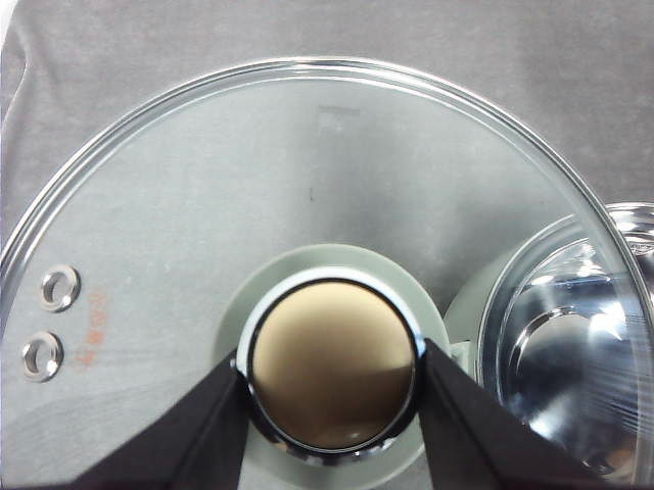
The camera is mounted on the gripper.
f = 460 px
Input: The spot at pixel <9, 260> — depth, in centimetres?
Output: 16.0 centimetres
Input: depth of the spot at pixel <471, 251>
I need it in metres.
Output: 0.454 metres
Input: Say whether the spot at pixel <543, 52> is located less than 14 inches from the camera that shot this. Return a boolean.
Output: False
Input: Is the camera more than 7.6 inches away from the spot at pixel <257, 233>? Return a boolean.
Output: True
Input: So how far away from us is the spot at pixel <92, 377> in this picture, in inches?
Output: 16.6 inches
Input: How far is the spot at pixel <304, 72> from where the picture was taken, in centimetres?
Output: 18.3 centimetres
